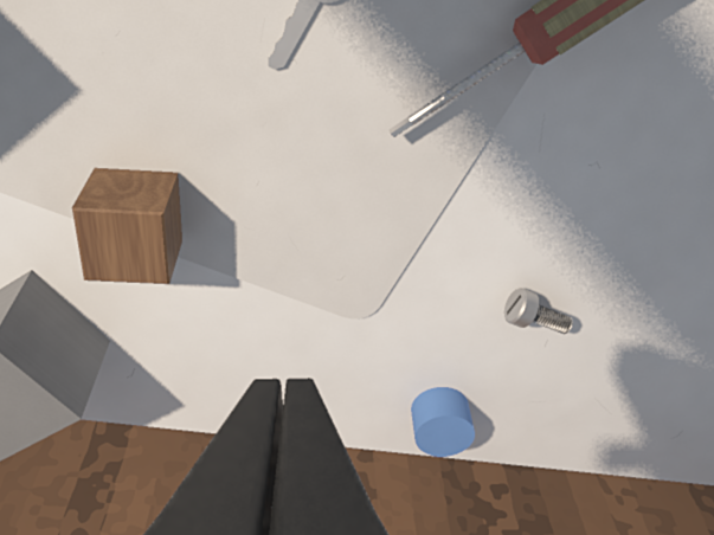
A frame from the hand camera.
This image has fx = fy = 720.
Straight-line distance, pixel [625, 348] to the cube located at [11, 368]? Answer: 31.0 centimeters.
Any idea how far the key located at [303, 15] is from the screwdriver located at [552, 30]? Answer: 9.5 centimeters.
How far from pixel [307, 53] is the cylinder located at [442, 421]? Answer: 20.9 centimeters.
